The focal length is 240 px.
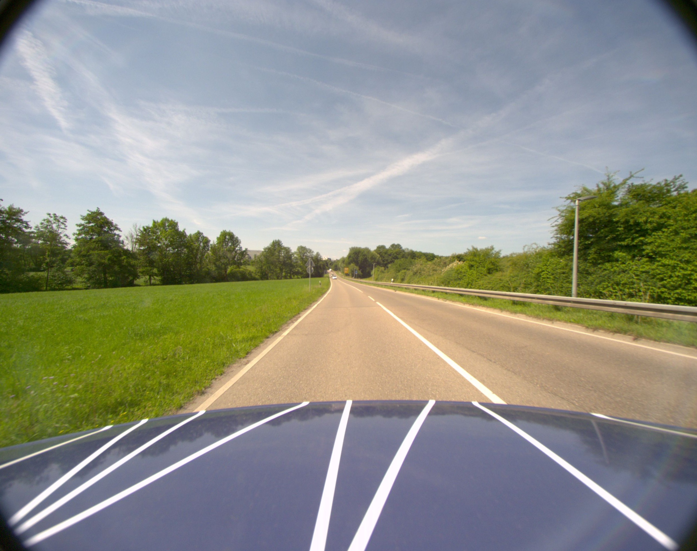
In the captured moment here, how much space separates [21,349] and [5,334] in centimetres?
251

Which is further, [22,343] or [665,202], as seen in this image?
[665,202]

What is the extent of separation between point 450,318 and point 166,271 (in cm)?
7360

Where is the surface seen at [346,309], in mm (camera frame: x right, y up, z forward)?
(-162, -1541, 12067)

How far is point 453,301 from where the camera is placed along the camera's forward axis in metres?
13.7

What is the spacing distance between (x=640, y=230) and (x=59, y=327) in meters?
20.8

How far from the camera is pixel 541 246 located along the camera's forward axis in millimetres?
14147

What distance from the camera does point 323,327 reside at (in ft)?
26.5

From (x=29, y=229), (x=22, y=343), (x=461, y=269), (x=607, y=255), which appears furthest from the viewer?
(x=29, y=229)

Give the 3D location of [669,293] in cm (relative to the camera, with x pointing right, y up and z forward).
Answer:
(1101, -52, 843)

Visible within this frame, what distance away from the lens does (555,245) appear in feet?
42.8

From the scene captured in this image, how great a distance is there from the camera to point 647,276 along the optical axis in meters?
9.10

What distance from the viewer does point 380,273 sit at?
195 feet

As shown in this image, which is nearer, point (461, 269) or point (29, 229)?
point (461, 269)

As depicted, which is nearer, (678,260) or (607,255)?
(678,260)

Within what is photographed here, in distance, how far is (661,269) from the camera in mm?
8695

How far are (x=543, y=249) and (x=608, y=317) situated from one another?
27.8ft

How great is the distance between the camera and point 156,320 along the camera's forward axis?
871 cm

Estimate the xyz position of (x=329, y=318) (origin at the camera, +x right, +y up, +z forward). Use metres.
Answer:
(-0.80, -1.59, 9.66)

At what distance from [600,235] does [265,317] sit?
567 inches

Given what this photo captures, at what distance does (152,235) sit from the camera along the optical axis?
190 ft

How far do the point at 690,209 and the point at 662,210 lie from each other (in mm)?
1402

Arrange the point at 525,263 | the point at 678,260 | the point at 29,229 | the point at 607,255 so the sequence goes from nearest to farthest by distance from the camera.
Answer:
1. the point at 678,260
2. the point at 607,255
3. the point at 525,263
4. the point at 29,229
